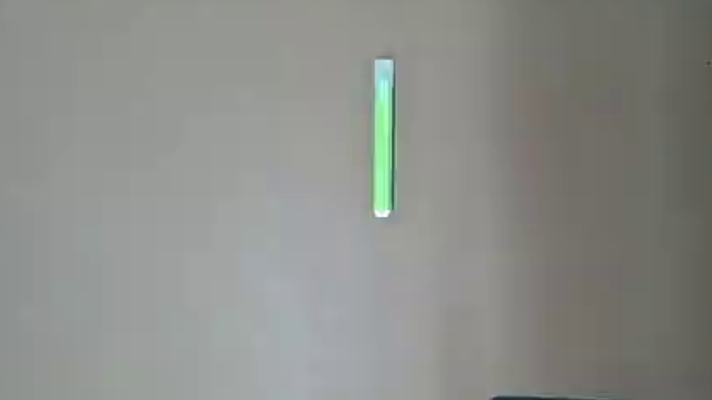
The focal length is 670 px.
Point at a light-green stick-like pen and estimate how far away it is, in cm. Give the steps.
Position in the image: (384, 65)
Edges: (383, 58), (383, 216)
Size in pixels = 216 - 58 = 158 px
Real size ≈ 13.3 cm
Distance from the camera = focal length · real size / size in pixels = 670 · 13.3 / 158 = 56.4 cm
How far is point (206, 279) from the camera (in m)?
0.591
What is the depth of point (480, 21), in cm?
55.6
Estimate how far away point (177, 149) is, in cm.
57.2
